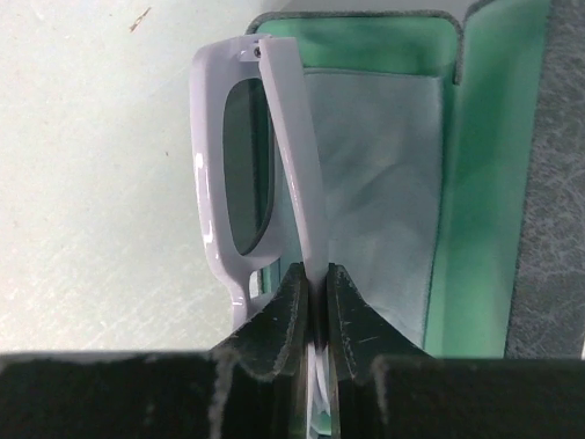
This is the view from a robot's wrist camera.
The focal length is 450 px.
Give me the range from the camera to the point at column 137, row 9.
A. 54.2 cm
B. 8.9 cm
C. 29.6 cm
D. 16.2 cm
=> D. 16.2 cm
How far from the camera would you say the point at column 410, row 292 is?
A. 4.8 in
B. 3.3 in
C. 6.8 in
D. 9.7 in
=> C. 6.8 in
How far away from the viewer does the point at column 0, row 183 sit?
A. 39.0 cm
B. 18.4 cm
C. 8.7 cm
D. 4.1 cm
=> B. 18.4 cm
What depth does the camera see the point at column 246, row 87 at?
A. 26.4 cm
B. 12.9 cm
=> B. 12.9 cm
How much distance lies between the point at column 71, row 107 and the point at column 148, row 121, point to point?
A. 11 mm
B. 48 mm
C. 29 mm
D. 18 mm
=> C. 29 mm
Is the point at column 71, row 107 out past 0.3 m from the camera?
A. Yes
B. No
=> B. No
